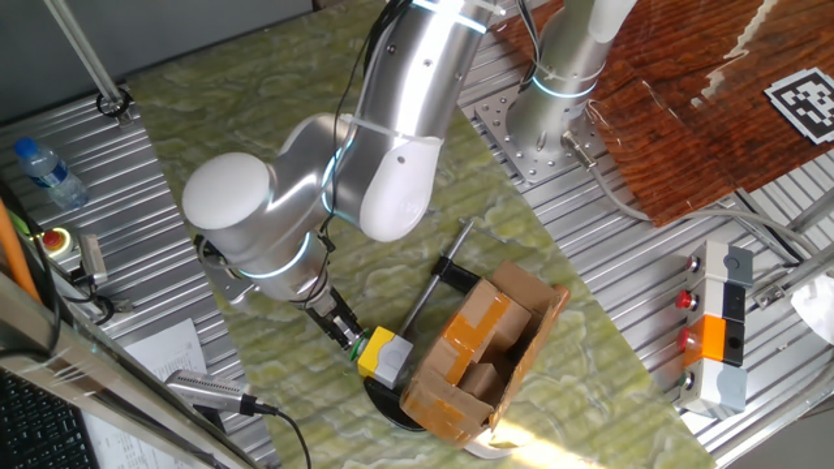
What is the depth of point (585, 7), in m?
0.904
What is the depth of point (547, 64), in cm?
104.0
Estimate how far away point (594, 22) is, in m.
0.921
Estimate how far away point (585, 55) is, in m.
0.992
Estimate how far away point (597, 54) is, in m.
0.995
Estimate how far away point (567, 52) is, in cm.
99.6
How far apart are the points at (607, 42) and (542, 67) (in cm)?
11.9
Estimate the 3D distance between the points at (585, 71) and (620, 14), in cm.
11.8
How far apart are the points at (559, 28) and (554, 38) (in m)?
0.022
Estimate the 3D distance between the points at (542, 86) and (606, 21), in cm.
18.9
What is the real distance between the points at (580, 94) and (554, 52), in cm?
10.7
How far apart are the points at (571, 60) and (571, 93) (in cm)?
7.9
